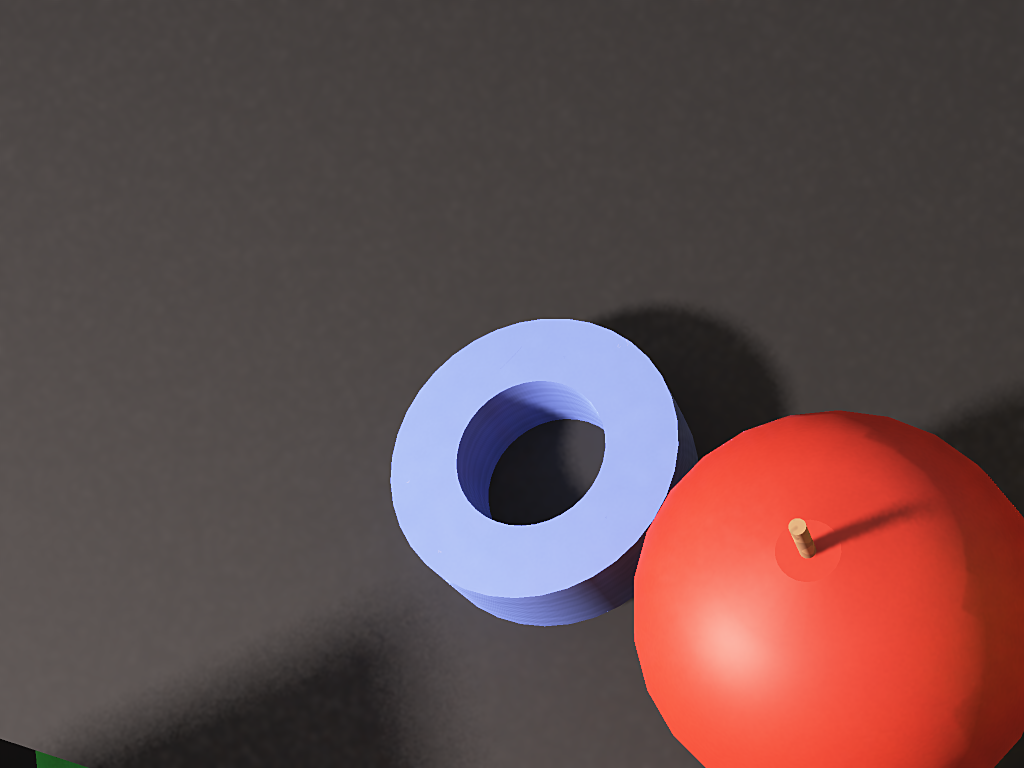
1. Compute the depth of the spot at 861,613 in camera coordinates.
around 19.1 centimetres
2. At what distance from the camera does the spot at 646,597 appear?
around 21.4 centimetres
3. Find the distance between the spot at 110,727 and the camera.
around 29.6 centimetres
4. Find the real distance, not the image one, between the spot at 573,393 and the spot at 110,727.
around 12.9 centimetres
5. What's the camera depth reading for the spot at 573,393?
around 27.6 centimetres
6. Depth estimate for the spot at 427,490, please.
around 27.4 centimetres
